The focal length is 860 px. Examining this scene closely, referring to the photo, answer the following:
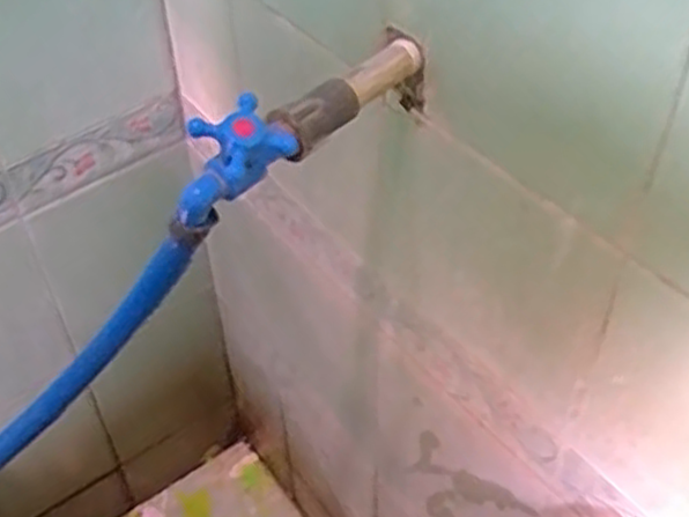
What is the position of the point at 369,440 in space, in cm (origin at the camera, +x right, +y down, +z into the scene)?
(2.6, 19.8, 94.4)

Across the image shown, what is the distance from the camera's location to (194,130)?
44.8 cm

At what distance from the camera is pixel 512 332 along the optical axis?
23.83 inches

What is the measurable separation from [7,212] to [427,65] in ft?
1.800

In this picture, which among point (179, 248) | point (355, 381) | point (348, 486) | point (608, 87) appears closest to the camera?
point (608, 87)

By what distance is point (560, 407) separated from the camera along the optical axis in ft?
1.958

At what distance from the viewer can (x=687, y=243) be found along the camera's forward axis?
0.442 meters

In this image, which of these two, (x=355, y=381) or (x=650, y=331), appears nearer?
(x=650, y=331)

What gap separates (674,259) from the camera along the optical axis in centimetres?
45.3

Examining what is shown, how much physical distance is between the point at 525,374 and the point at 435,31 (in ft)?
0.813

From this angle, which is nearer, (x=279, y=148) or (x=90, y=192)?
(x=279, y=148)

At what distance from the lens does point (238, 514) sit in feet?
4.463

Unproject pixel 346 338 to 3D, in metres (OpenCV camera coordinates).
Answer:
(0.001, 0.080, 0.866)

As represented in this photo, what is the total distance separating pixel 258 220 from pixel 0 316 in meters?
0.343

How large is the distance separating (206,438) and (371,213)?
81.6cm

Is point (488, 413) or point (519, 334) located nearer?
point (519, 334)

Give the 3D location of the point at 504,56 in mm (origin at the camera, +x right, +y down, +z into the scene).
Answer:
(87, -110, 478)

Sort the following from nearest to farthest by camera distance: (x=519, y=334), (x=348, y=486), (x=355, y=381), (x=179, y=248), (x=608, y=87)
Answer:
(x=608, y=87) → (x=179, y=248) → (x=519, y=334) → (x=355, y=381) → (x=348, y=486)

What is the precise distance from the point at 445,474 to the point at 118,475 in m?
0.665

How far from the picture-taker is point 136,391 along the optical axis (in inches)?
50.09

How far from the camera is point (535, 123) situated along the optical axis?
0.486m

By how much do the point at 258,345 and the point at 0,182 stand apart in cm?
41.6

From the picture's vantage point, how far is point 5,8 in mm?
827
